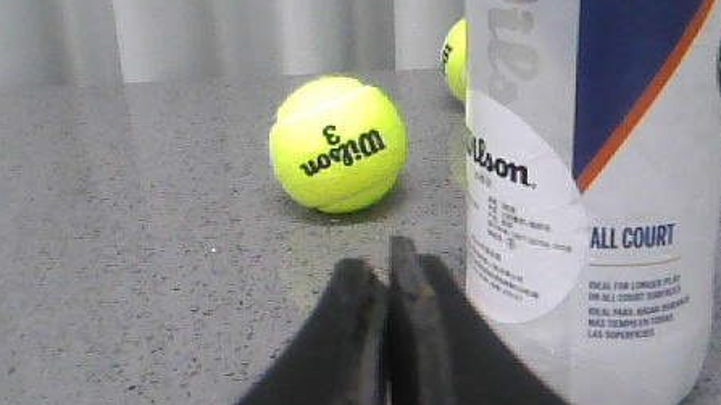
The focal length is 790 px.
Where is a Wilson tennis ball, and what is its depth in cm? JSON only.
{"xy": [454, 50], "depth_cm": 52.9}
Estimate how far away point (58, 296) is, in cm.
33.3
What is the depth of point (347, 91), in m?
0.38
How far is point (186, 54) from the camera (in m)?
0.67
